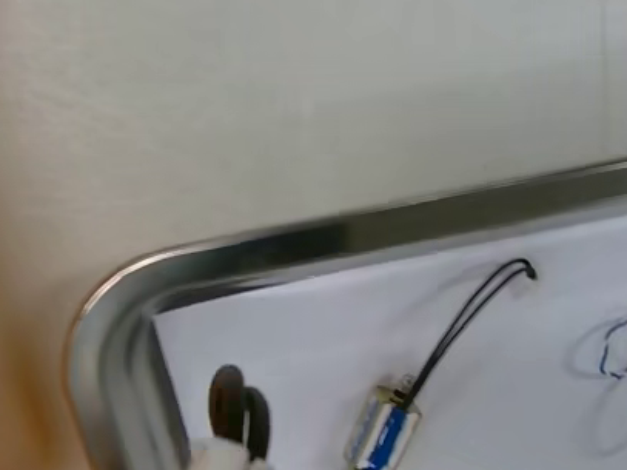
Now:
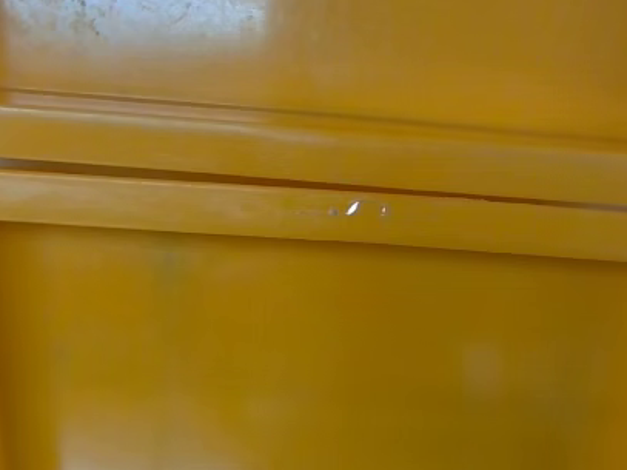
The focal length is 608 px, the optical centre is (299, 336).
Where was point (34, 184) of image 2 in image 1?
out of view
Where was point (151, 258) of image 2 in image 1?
out of view
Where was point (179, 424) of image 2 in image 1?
out of view
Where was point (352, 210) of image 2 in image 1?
out of view
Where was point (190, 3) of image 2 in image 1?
out of view
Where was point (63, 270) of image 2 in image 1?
out of view
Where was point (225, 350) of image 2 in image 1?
out of view
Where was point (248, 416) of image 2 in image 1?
out of view
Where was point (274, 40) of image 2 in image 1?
out of view
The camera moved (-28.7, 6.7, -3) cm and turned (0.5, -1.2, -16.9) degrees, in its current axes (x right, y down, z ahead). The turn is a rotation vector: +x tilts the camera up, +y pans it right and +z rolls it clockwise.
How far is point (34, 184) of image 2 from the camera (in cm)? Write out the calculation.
Match in image 1: out of view, so can't triangulate
Estimated depth ≈ 17.8 cm
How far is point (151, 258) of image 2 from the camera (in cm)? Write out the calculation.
Match in image 1: out of view, so can't triangulate
Estimated depth ≈ 24.7 cm
